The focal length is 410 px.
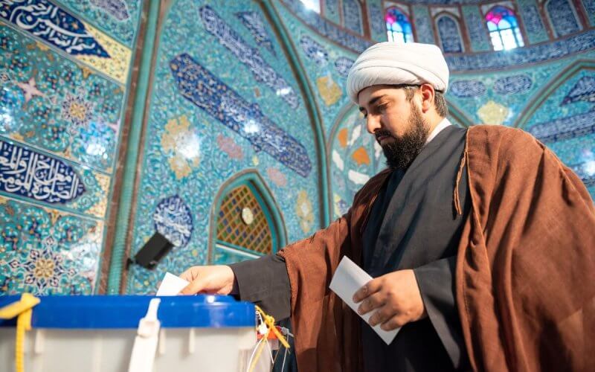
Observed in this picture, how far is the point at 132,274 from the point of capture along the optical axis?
256 centimetres

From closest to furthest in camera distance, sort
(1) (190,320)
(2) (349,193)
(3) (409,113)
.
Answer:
(1) (190,320)
(3) (409,113)
(2) (349,193)

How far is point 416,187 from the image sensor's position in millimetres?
1005

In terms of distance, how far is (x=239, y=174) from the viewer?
147 inches

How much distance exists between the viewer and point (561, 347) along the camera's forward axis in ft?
2.20

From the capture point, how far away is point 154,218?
2.79 metres

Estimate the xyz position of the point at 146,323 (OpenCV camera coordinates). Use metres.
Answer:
(-0.18, 0.17, 0.50)

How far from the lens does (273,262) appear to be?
3.48 feet

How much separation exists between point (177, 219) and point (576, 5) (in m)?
7.93

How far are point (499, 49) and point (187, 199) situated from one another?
6639 mm

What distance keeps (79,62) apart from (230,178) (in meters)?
1.47

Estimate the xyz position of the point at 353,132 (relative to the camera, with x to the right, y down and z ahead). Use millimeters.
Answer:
(802, -759, 5855)

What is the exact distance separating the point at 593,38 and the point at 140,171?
7.56 metres

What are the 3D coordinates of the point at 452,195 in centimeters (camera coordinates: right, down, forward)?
(35, 2, 94)

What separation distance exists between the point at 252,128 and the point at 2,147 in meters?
2.26

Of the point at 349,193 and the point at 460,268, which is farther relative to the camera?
the point at 349,193

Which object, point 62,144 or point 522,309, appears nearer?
point 522,309

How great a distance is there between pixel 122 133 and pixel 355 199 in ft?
6.58

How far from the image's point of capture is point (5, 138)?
2.16 meters

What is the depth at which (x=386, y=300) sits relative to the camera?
0.74 metres

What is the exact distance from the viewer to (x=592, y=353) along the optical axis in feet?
2.10

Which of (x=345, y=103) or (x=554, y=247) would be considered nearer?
(x=554, y=247)

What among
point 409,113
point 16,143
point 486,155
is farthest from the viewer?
point 16,143
